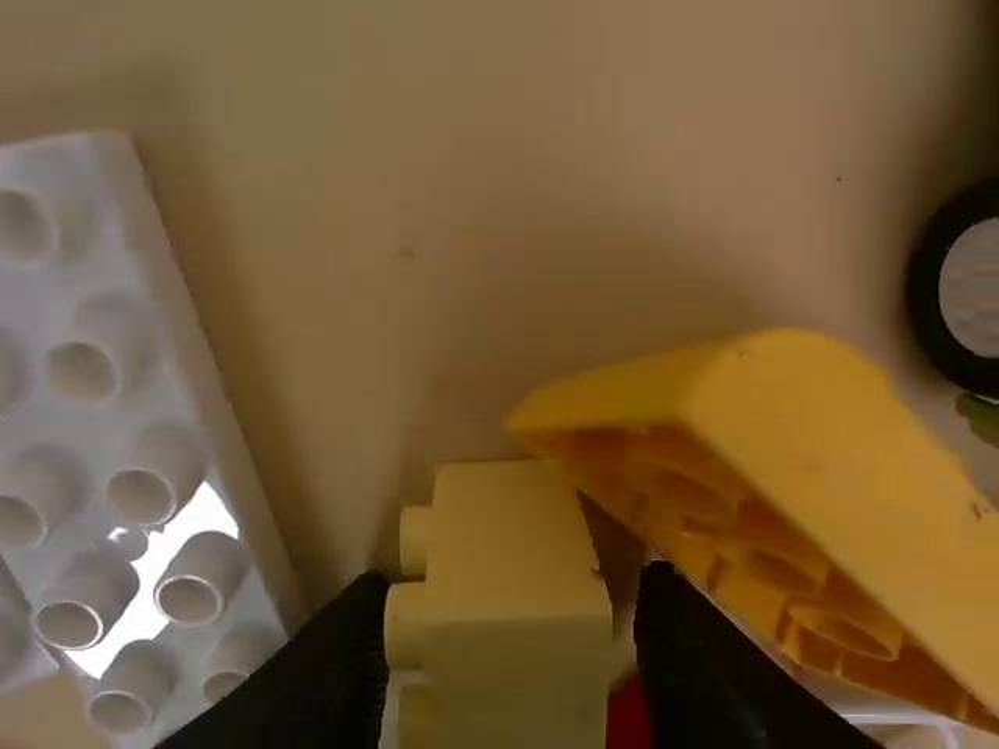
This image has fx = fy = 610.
Input: The black-rimmed wheel at [971, 289], left or right of the fingertips, and how much?
a. 0.060 m right
b. 0.060 m left
Output: a
Input: The orange-yellow sloped block at [842, 482], left or right of the fingertips, and how much?
a. 0.033 m left
b. 0.033 m right
Output: b
Input: What forward distance along the approach axis separates the fingertips from the black-rimmed wheel at [971, 289]?
Output: 0.007 m.
Input: Depth estimate for the orange-yellow sloped block at [842, 482], please.
a. 0.252 m
b. 0.125 m
c. 0.031 m
d. 0.062 m
Output: d
Input: In the wrist-mounted camera's frame, is an up or a down shift needed to point at the black-rimmed wheel at [971, 289]?
a. down
b. up
Output: b
Input: Which vertical adjustment, up or down in the camera picture, aims the jaws straight at the orange-yellow sloped block at [842, 482]?
a. up
b. down
Output: a
